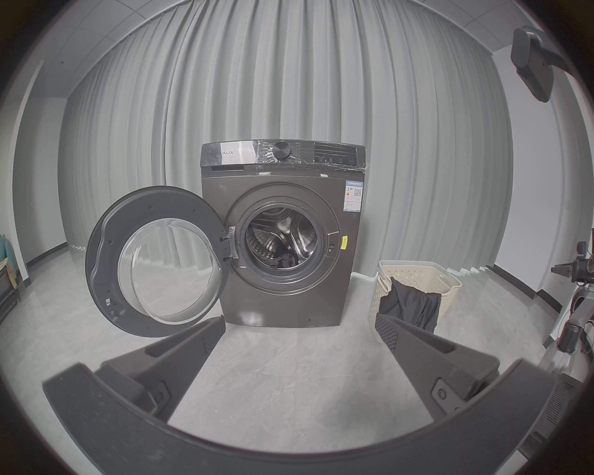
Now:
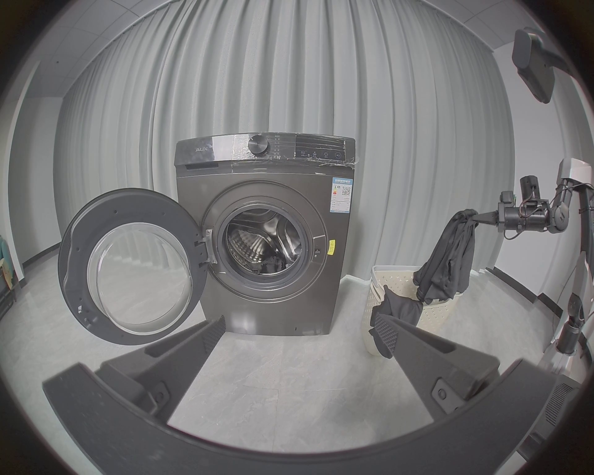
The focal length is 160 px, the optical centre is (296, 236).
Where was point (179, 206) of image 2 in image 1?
[207, 204]
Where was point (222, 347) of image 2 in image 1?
[239, 339]
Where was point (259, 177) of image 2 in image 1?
[281, 179]
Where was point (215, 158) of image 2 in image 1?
[241, 161]
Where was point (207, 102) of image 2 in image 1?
[220, 106]
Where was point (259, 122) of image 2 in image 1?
[271, 126]
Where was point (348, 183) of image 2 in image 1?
[359, 186]
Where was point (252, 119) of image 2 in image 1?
[264, 123]
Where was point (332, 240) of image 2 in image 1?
[345, 236]
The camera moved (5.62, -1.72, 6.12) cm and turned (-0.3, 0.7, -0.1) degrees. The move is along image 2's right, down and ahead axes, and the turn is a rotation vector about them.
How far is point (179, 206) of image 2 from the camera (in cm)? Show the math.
In image 1: (207, 204)
Lens distortion: too large to triangulate
Estimated depth ≈ 40.7 cm
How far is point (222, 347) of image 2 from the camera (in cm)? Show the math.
In image 1: (239, 339)
Lens distortion: too large to triangulate
Estimated depth ≈ 61.5 cm
